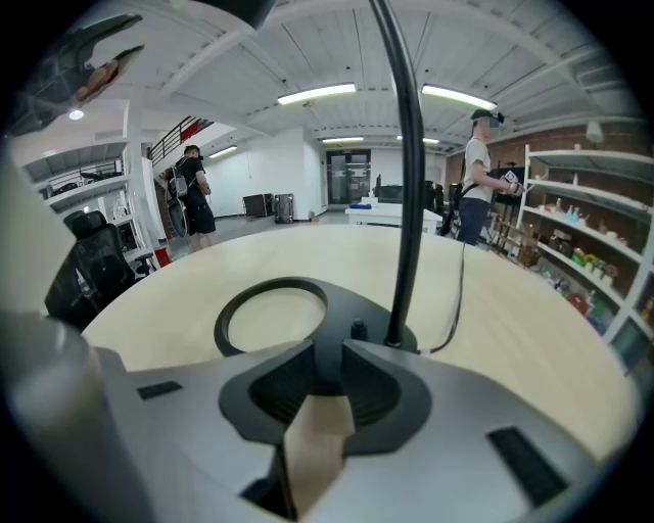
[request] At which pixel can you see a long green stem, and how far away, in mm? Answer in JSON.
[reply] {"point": null, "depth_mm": null}
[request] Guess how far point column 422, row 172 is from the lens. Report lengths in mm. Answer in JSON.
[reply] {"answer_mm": 67}
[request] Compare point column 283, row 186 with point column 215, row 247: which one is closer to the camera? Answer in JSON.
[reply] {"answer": "point column 215, row 247"}
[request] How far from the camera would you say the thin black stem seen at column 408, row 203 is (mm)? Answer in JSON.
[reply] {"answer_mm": 70}
